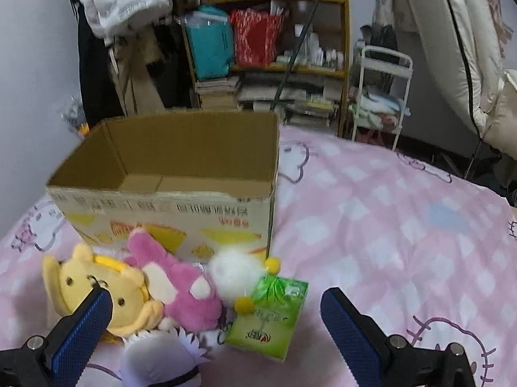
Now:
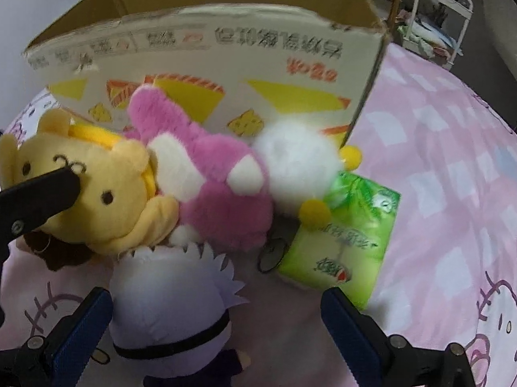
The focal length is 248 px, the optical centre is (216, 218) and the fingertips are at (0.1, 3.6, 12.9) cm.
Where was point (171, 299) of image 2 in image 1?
[162, 357]
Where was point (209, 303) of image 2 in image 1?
[185, 360]
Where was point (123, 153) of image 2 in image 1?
[128, 275]
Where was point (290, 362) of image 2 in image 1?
out of view
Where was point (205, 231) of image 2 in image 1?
[179, 320]
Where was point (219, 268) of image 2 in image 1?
[189, 341]
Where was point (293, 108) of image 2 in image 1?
[228, 242]
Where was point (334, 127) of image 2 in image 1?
[256, 249]
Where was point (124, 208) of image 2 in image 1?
[131, 308]
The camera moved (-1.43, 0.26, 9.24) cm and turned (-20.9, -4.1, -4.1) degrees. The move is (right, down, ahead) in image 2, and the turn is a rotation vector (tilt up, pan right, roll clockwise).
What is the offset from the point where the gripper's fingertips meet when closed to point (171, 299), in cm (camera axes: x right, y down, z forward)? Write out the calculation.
In image 1: (162, 357)
Lens distortion: too large to triangulate
Estimated depth ≈ 10.3 cm
Right of the camera ≈ -2.0 cm
Down from the camera ≈ 3.5 cm
Offset = (right, down, depth) - fingertips = (-2.0, 3.5, 10.3) - (0.1, 3.6, 12.9) = (-2.1, -0.1, -2.6) cm
Between the fingers? maybe
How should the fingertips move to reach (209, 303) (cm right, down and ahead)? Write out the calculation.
In image 1: (185, 360)
Lens distortion: too large to triangulate
Estimated depth ≈ 11.1 cm
Right of the camera ≈ -0.4 cm
Down from the camera ≈ 4.0 cm
Offset = (right, down, depth) - fingertips = (-0.4, 4.0, 11.1) - (0.1, 3.6, 12.9) = (-0.5, 0.4, -1.8) cm
Between the fingers? yes
